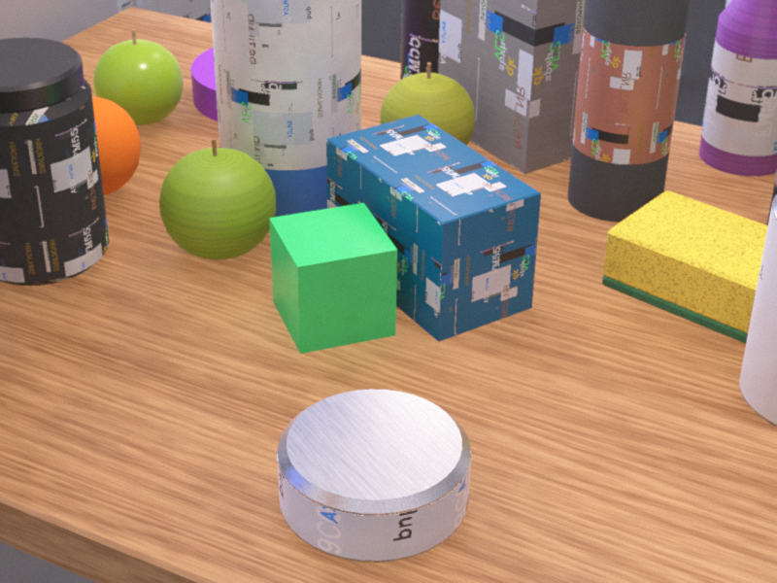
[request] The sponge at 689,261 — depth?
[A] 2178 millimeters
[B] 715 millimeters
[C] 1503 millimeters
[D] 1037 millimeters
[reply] [B] 715 millimeters
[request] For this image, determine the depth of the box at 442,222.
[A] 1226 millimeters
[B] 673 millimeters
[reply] [B] 673 millimeters
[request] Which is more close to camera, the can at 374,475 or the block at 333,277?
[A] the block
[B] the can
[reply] [B] the can
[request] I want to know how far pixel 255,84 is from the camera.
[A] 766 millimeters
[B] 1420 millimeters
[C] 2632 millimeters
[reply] [A] 766 millimeters
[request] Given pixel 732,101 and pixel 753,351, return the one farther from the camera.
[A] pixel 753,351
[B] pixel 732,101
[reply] [B] pixel 732,101
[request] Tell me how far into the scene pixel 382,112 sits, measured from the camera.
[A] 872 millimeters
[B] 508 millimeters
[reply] [A] 872 millimeters
